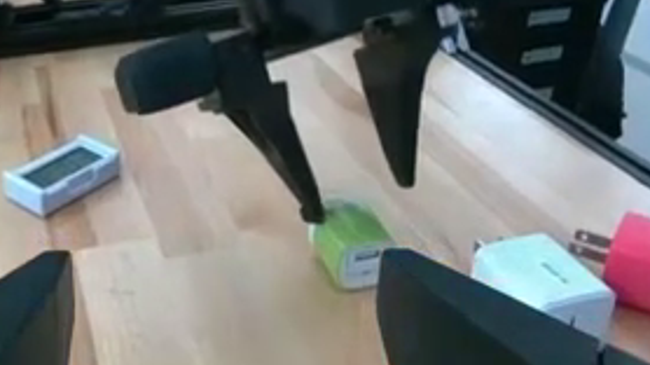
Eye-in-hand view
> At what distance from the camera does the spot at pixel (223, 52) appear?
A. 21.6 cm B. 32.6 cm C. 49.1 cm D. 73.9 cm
B
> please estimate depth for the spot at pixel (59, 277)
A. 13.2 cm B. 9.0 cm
B
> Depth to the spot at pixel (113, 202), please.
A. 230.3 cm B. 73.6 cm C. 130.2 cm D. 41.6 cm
D
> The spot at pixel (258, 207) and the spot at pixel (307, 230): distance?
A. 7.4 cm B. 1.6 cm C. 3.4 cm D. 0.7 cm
C
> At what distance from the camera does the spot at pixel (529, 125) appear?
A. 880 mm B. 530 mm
B
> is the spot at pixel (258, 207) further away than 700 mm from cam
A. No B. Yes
A
